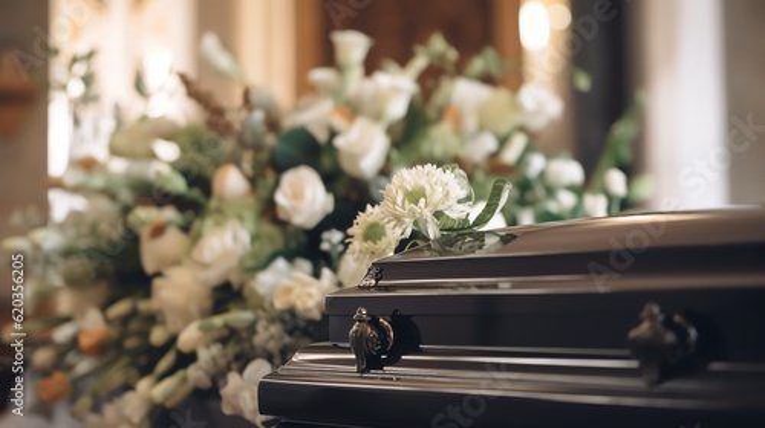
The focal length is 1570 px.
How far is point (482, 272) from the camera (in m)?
1.409
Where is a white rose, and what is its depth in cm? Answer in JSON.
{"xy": [181, 297], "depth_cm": 202.8}
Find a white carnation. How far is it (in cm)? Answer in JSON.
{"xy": [426, 197], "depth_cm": 155.1}
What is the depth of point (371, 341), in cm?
144.6
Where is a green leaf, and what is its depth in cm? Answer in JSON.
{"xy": [493, 202], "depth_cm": 160.4}
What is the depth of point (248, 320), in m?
1.938
